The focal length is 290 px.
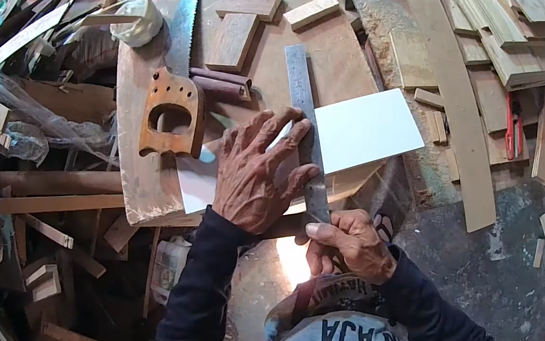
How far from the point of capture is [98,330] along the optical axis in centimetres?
130.4

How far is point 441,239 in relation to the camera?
1.141 m

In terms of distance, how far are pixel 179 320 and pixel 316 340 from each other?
0.164 metres

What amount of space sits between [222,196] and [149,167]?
16.0 cm

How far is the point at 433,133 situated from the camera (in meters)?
0.396

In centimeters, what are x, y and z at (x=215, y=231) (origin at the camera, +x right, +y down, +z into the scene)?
(-6.0, 6.2, 29.1)

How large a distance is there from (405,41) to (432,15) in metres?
0.071

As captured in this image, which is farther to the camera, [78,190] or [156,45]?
[78,190]

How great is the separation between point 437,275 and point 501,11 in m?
1.195

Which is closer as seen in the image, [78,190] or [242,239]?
[242,239]

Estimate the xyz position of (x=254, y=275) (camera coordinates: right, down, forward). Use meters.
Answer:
(-0.093, 0.502, 1.321)

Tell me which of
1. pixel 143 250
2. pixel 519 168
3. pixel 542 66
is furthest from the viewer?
pixel 143 250

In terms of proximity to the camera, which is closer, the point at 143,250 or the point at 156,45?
the point at 156,45

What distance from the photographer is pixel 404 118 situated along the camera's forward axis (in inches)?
12.76

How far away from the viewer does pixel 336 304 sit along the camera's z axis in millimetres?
412

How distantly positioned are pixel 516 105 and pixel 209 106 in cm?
49.0

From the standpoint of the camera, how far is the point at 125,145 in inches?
16.22

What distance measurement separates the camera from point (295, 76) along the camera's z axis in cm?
36.1

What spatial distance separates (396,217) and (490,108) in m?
0.933

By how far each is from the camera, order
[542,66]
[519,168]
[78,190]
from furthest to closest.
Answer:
[78,190] → [519,168] → [542,66]

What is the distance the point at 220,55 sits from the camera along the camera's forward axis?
1.257 ft

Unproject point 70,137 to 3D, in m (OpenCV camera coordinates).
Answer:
(-0.800, -0.142, 0.919)

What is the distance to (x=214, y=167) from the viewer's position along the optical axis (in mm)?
359
